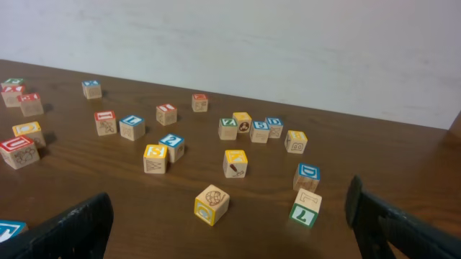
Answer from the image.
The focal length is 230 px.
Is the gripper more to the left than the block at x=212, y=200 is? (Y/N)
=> N.
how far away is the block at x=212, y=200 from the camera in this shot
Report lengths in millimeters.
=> 276
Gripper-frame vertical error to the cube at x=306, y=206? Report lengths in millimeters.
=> 135 down
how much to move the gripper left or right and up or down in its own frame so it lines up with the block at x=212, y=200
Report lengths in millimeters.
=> 20 to the left, 120 down
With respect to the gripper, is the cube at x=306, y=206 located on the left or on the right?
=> right
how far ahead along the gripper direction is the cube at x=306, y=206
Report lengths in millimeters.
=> 151
